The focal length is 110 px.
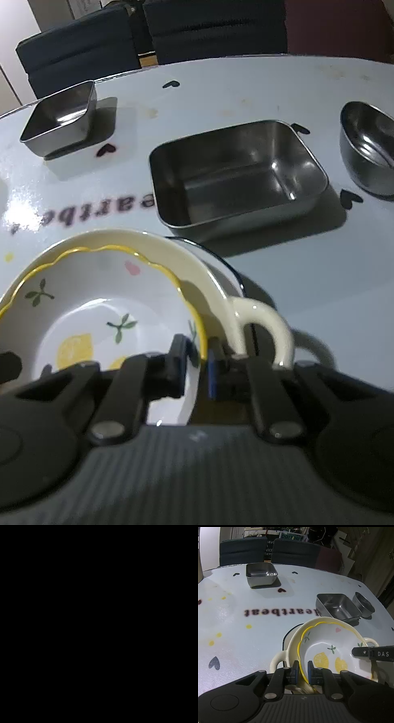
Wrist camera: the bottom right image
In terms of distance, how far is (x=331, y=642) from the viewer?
21.3cm

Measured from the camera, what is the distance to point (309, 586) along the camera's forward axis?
0.42 meters

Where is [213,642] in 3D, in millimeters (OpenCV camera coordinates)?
(-186, 33, 201)

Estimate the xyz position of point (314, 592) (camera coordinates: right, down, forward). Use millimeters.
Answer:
(68, -123, 405)

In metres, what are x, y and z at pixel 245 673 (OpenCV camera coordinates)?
(-0.097, 0.088, 0.181)

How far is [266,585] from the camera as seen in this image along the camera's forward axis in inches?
14.50

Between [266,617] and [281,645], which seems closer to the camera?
[281,645]

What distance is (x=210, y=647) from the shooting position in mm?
192

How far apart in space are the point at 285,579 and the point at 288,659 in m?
0.36

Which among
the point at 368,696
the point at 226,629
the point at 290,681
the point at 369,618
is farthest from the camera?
the point at 369,618

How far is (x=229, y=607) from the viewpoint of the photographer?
27.3 cm

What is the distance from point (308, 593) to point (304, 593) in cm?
1.5

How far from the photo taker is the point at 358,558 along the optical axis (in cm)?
207.9

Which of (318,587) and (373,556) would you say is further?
(373,556)

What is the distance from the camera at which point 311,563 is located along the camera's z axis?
2.880 ft

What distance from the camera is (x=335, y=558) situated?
1695 mm

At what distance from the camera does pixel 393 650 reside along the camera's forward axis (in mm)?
110

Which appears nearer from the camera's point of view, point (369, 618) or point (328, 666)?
point (328, 666)

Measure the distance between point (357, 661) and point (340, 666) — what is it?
3.6 centimetres

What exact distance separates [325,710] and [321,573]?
0.62m

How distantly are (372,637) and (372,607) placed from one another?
0.13m

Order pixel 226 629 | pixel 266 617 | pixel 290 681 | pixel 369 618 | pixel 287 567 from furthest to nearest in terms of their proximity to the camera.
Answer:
pixel 287 567, pixel 369 618, pixel 266 617, pixel 226 629, pixel 290 681

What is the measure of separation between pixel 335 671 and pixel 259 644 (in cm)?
16.1
